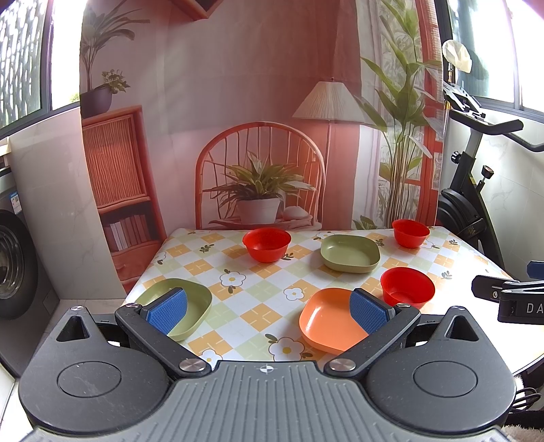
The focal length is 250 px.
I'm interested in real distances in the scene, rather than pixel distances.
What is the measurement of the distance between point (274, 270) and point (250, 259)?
0.252 ft

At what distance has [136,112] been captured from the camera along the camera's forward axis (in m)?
0.603

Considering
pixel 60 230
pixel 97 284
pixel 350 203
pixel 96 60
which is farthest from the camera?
pixel 97 284

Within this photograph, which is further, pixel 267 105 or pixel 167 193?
pixel 167 193

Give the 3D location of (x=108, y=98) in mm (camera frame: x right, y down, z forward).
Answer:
(-456, -378, 558)

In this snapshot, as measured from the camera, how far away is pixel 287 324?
0.436m

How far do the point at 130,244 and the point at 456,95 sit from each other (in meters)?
1.399

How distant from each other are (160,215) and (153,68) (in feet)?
1.535

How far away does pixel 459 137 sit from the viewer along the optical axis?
1005mm

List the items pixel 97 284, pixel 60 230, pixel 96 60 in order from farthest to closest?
pixel 97 284, pixel 60 230, pixel 96 60

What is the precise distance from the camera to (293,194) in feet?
2.736

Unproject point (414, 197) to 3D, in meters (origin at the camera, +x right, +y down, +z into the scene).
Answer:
(0.570, -0.126, 0.860)

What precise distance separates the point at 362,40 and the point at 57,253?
1.657m

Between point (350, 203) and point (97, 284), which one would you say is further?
point (97, 284)

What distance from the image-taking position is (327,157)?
0.777m

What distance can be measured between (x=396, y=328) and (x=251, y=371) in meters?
0.052

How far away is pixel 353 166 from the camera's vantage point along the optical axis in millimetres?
803

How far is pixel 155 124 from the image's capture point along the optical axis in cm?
63.6

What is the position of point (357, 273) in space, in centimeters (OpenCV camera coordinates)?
(21.0, 10.1, 55.8)

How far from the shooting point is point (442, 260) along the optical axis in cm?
56.9

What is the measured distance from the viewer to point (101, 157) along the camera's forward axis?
2.082 feet

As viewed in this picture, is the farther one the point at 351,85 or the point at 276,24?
the point at 351,85

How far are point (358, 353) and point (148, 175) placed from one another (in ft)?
2.568
